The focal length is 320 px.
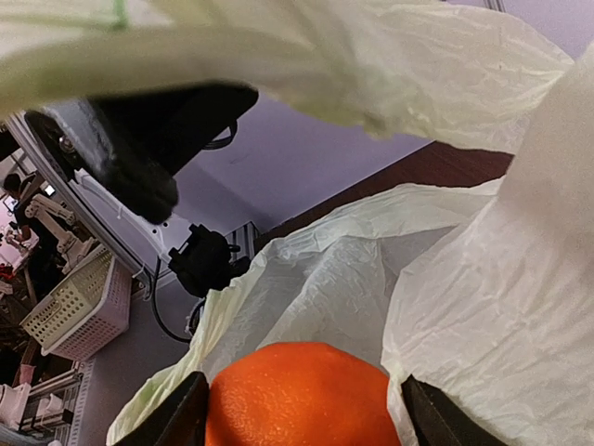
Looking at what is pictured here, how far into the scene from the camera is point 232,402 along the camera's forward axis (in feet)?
0.263

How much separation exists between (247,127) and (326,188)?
19.9 cm

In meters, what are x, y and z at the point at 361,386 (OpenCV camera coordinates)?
(0.018, 0.049, 0.083)

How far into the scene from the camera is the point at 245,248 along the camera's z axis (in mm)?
622

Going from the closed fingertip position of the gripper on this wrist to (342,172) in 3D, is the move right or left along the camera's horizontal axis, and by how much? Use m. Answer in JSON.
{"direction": "right", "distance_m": 0.080}

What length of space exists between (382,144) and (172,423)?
2.048 feet

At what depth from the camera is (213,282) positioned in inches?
17.00

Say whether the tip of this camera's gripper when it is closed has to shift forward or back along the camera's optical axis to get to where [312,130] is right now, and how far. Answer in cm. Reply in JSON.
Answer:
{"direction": "forward", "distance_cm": 49.4}

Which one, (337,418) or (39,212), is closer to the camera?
(337,418)

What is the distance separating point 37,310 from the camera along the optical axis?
474 millimetres

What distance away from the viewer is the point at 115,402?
0.446 metres

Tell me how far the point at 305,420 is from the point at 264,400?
0.51 inches

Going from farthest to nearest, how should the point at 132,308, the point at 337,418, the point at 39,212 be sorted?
the point at 39,212 → the point at 132,308 → the point at 337,418

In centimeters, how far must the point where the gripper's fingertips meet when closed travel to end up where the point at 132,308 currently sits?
71.9

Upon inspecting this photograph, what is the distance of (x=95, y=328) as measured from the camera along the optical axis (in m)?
0.542

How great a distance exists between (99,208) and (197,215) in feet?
0.747

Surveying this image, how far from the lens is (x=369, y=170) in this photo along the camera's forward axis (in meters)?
0.633

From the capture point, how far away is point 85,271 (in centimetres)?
55.4

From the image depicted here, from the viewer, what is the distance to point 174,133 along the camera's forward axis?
111 millimetres

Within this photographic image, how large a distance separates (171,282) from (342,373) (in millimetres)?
660

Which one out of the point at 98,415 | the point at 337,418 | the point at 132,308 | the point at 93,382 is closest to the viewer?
the point at 337,418

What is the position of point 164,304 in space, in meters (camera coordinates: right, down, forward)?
(-0.291, 0.176, 0.612)

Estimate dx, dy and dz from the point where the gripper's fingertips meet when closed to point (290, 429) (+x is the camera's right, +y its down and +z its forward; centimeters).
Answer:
(-0.5, 0.0, -2.2)

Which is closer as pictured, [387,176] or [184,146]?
[184,146]

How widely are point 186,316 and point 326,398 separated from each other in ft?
1.766

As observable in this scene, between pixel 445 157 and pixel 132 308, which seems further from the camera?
pixel 132 308

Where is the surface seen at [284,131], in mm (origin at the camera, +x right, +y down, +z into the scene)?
(-32, -170, 580)
